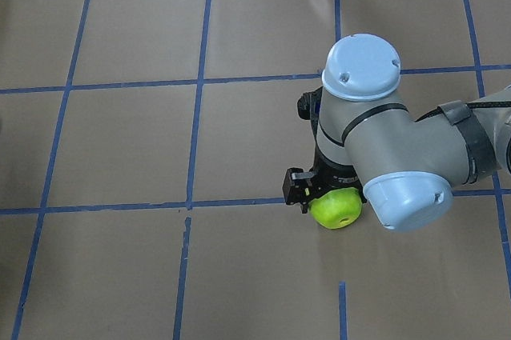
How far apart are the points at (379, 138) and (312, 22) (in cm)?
57.8
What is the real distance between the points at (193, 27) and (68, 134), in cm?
29.9
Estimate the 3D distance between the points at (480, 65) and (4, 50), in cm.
87.7
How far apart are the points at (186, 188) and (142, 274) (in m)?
0.154
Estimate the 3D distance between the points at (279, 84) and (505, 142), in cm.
55.3
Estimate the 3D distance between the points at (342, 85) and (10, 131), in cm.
71.8
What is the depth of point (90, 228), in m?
0.891
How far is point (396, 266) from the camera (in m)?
0.832
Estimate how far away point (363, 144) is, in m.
0.543
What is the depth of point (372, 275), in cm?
83.2
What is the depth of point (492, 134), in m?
0.531
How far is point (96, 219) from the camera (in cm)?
89.7
